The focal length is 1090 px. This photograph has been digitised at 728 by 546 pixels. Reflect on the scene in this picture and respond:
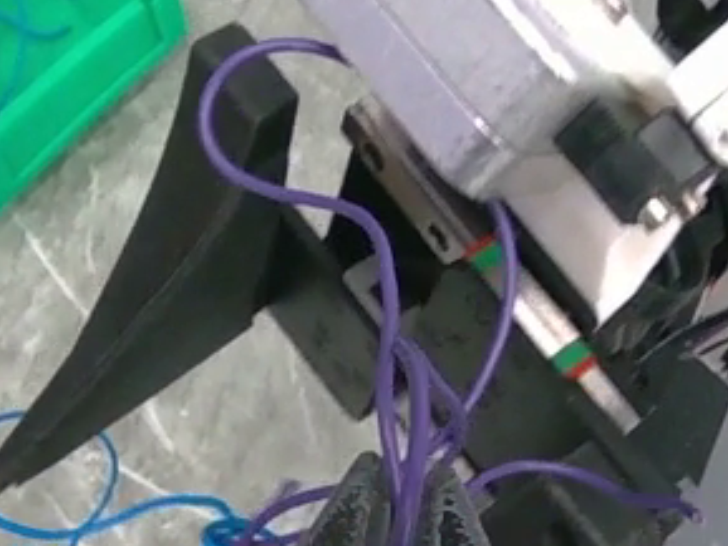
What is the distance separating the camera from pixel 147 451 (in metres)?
0.424

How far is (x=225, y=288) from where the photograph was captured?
9.26 inches

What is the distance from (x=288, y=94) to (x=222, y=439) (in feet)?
0.861

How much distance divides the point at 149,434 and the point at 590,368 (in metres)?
0.271

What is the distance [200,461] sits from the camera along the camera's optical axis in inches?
17.02

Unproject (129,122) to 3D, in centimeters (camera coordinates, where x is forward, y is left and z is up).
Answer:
(47.0, 9.7, 6.2)

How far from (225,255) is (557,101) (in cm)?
10.0

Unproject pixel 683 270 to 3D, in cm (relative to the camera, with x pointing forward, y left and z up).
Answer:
(22.4, -6.7, 0.0)

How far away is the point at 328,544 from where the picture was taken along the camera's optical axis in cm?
10.7

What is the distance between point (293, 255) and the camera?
24.8cm

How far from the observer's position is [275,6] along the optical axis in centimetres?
52.7

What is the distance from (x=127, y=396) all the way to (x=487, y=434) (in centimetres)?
8.5

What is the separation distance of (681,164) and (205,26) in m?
0.386

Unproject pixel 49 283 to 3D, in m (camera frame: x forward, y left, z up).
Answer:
(0.430, 0.120, -0.005)

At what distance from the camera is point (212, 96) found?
19.8 centimetres

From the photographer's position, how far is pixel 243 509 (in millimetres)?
433

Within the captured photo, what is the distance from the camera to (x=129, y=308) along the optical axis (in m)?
0.227
